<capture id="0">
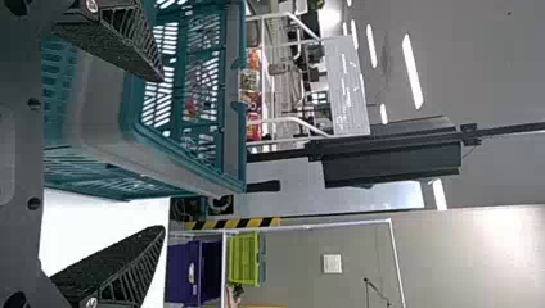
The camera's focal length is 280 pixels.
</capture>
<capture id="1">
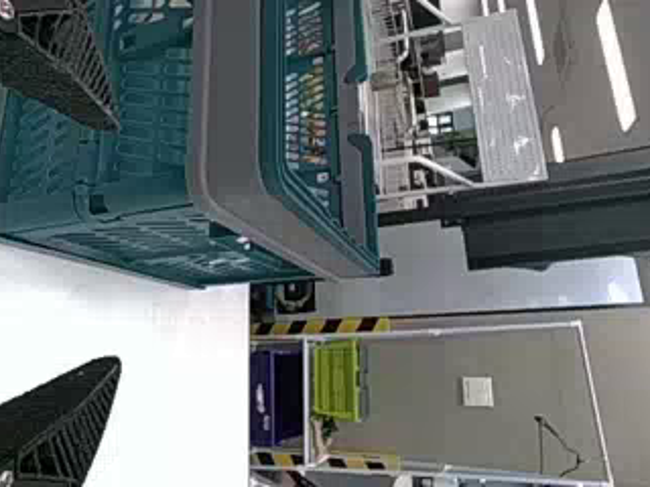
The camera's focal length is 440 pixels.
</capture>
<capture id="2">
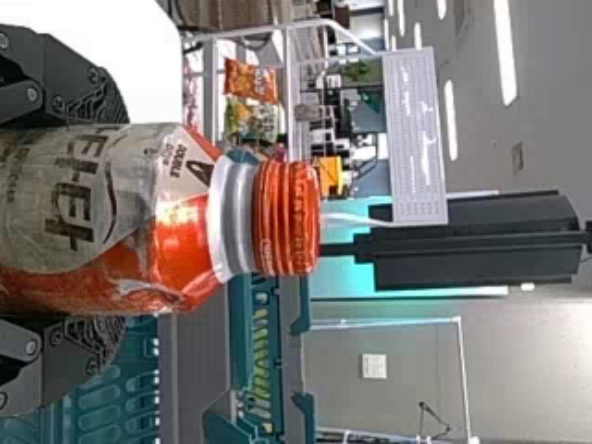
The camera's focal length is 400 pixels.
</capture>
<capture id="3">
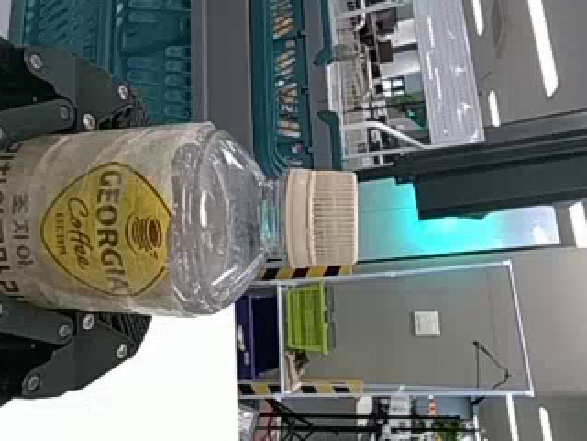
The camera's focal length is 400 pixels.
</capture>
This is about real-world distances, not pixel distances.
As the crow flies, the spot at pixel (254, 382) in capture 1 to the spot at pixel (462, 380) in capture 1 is 0.95 meters.
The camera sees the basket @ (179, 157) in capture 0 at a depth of 0.29 meters.
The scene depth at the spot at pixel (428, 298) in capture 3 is 2.10 meters.
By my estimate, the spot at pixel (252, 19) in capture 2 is 2.09 meters from the camera.
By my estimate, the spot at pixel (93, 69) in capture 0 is 0.24 meters from the camera.
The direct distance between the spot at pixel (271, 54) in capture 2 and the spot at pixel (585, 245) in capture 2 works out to 5.10 meters.
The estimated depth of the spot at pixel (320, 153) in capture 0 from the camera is 1.49 meters.
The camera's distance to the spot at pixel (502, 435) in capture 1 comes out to 1.95 meters.
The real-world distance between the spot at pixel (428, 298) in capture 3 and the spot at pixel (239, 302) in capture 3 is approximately 1.00 meters.
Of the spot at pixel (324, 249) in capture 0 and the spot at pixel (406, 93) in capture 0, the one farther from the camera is the spot at pixel (406, 93) in capture 0.
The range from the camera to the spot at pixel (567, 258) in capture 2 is 1.43 meters.
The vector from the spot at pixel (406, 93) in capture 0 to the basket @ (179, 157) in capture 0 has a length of 5.23 meters.
